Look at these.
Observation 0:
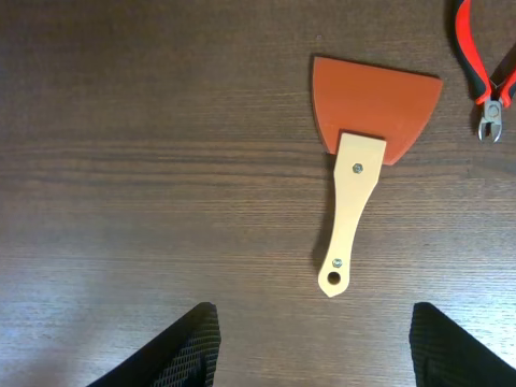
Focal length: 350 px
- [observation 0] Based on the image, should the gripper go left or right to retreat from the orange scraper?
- Left
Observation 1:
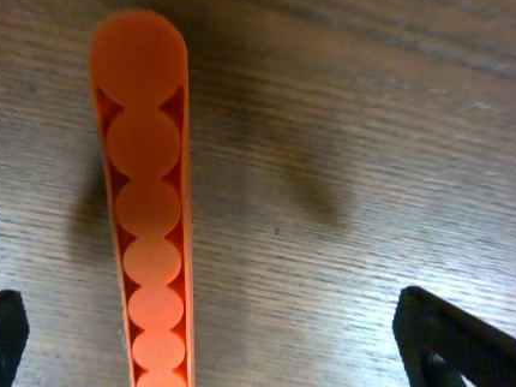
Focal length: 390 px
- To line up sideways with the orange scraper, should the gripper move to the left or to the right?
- Left
